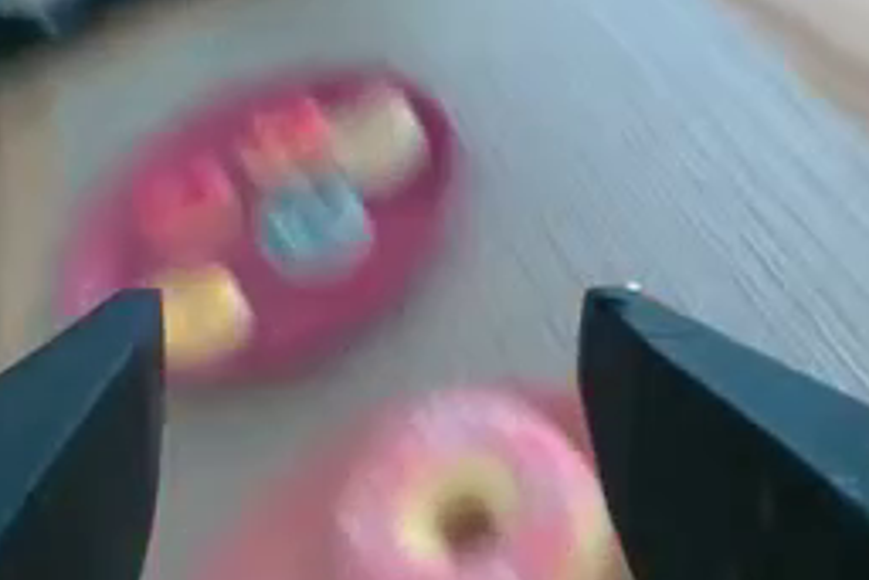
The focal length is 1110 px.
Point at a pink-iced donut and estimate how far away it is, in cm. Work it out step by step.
Location: (473, 500)
Edges: (357, 467), (608, 572)
Size in the image = √((608 - 357)² + (572 - 467)²) = 272 px
Physical size ≈ 8.1 cm
Depth = focal length × physical size / size in the image = 1110 × 8.1 / 272 = 33.1 cm
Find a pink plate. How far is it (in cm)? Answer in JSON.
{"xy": [307, 317], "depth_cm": 45.7}
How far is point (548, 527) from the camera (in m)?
0.31
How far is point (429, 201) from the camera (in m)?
0.48
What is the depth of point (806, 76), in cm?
46.6
